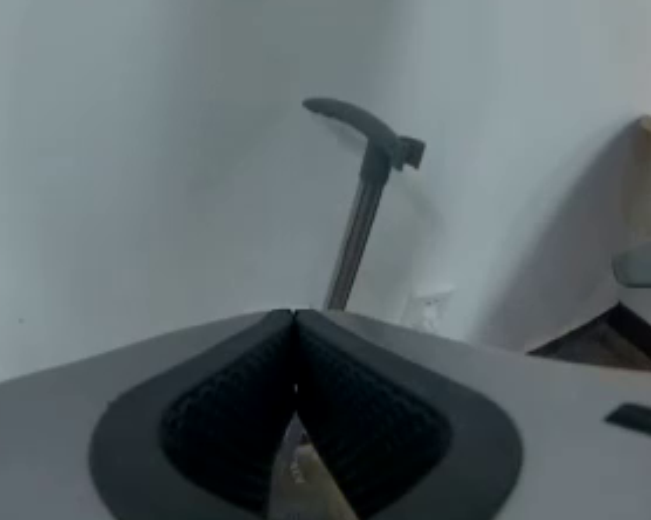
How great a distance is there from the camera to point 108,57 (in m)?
0.213

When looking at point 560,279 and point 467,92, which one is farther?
point 560,279

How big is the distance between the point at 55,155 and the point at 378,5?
32.4cm

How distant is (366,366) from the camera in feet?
0.287

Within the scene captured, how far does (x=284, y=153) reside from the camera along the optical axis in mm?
322

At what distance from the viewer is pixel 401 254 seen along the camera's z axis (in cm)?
47.7

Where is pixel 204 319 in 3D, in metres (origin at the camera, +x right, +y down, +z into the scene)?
(-0.137, 0.073, 0.411)

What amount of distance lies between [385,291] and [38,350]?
0.443m

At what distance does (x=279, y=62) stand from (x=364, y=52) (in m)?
0.085

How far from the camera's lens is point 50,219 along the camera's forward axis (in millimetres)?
274

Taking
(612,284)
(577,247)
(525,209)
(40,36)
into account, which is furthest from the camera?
(612,284)

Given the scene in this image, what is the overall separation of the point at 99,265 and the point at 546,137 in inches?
24.23

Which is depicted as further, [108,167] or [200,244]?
[200,244]

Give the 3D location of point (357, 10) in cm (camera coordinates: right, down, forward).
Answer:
(3.3, -21.9, 26.2)

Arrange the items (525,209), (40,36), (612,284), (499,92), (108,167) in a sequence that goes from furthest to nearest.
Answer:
(612,284) > (525,209) > (499,92) > (108,167) > (40,36)

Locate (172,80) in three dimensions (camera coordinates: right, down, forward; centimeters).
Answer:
(-12.6, -13.9, 24.3)

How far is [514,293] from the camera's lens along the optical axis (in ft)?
2.320

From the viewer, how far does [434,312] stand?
0.588 metres

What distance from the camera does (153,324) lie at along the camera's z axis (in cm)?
38.9

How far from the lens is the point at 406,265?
0.496m

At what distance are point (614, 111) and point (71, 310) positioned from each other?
902 mm

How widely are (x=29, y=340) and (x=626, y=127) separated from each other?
3.463 ft

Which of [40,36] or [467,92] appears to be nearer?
[40,36]
